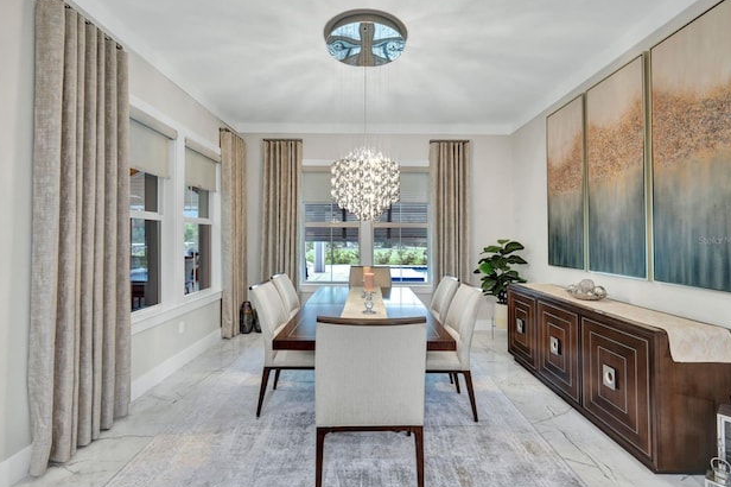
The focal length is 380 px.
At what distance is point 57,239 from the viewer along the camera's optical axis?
2071mm

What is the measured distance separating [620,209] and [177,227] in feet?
12.9

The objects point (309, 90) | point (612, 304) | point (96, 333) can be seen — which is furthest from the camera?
point (309, 90)

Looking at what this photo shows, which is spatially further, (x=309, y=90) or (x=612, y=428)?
(x=309, y=90)

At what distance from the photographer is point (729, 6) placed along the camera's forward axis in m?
2.07

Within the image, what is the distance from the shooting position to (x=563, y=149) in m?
3.84

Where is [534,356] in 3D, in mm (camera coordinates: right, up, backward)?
(1553, -1039, -3468)

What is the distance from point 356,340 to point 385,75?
2811 millimetres

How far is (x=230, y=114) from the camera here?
4792 mm

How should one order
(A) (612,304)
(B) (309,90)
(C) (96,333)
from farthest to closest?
(B) (309,90) → (A) (612,304) → (C) (96,333)

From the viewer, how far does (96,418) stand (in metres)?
2.37

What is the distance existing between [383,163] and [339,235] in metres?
2.33

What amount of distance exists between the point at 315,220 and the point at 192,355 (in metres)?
2.50

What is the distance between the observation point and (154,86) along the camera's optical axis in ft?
10.6

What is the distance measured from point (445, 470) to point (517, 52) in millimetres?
3216

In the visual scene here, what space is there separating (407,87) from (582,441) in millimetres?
3393

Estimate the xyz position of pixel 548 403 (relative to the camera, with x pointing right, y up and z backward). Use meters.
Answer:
(1.44, -1.25, -2.97)

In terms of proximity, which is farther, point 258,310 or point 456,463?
point 258,310

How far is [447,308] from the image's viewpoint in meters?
3.32

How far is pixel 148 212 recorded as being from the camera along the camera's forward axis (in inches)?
136

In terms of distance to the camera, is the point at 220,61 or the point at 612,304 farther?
the point at 220,61

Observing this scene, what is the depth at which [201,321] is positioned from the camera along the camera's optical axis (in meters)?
4.21

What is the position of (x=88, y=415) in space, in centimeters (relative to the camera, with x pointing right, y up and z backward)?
(-169, -104, -229)
